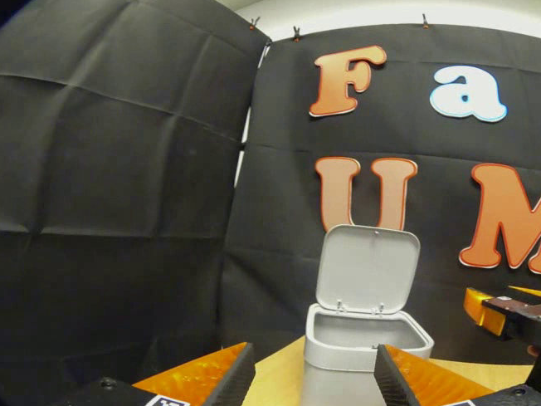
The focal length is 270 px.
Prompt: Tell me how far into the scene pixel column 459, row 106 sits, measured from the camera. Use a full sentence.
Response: The camera sees pixel column 459, row 106 at a depth of 63.7 centimetres.

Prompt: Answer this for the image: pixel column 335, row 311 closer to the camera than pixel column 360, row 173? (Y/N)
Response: Y

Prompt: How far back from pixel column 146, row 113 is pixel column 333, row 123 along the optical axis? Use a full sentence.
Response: Along the depth axis, pixel column 333, row 123 lies beyond pixel column 146, row 113 by 23.7 centimetres.

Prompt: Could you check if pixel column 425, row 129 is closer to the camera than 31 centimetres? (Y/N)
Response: N

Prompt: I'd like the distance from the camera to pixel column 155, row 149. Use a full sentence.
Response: The distance between the lens and pixel column 155, row 149 is 72.4 centimetres.

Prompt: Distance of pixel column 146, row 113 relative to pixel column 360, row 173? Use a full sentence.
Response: As the crow flies, pixel column 360, row 173 to pixel column 146, row 113 is 69.8 centimetres.

